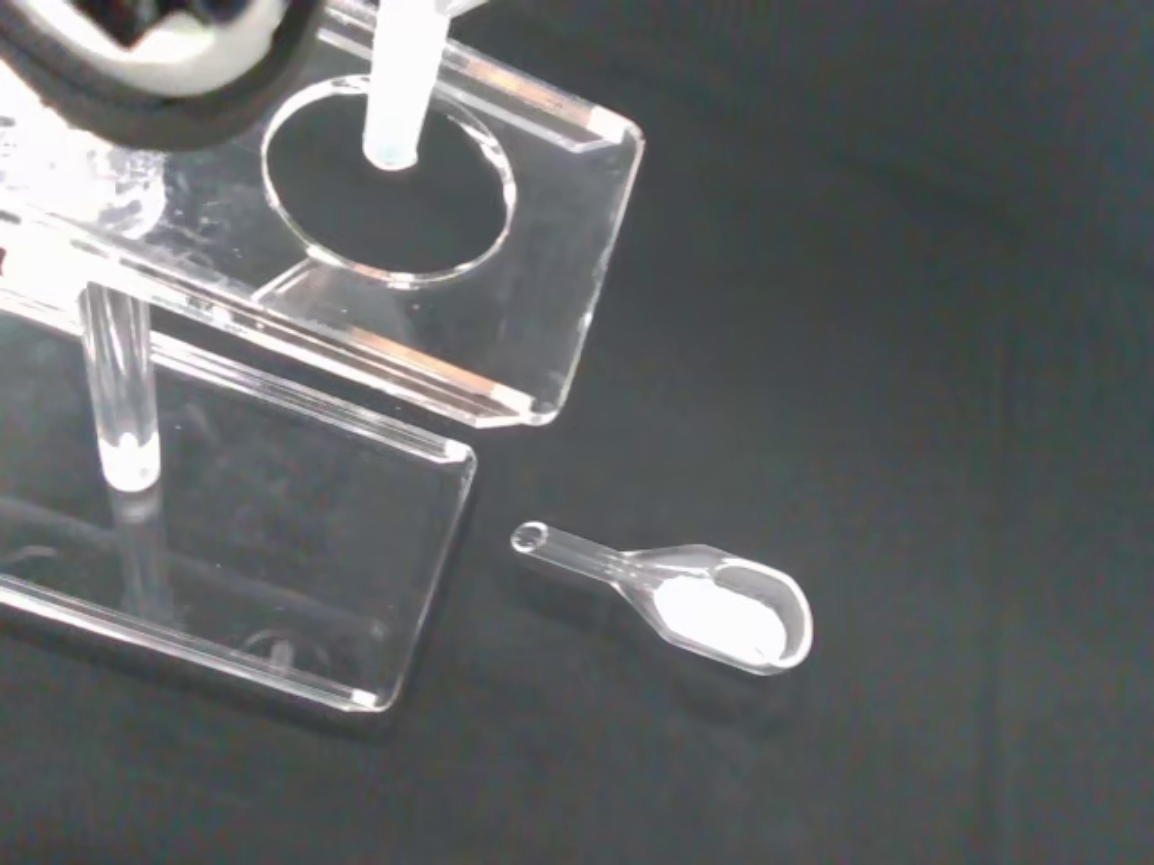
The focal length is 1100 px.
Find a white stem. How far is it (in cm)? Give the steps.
Pixel: (395, 81)
Edges: (369, 78), (434, 88)
Span in pixels = sqrt((434 - 369)^2 + (88 - 78)^2) = 66 px
True span ≈ 1.1 cm
Distance = focal length * true span / span in pixels = 1100 * 1.1 / 66 = 18.3 cm
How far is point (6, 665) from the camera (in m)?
0.309
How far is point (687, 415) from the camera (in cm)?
41.4
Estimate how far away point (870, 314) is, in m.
0.463
